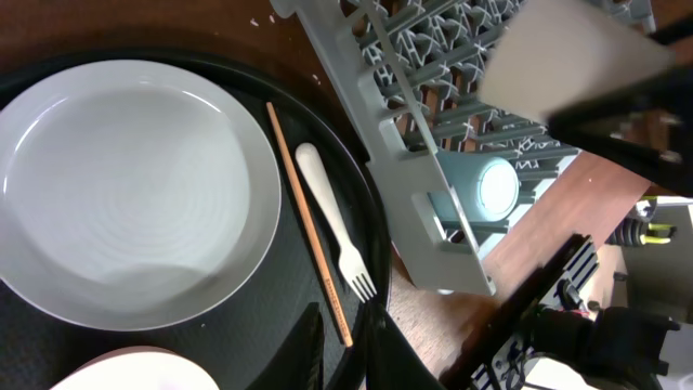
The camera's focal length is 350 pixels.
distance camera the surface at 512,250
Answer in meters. 0.490 meters
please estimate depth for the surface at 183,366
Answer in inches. 9.1 inches
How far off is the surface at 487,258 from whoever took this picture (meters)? 0.464 meters
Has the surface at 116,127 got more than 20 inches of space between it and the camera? no
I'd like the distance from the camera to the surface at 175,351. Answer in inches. 10.5 inches
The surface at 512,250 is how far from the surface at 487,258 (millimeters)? 53 millimeters
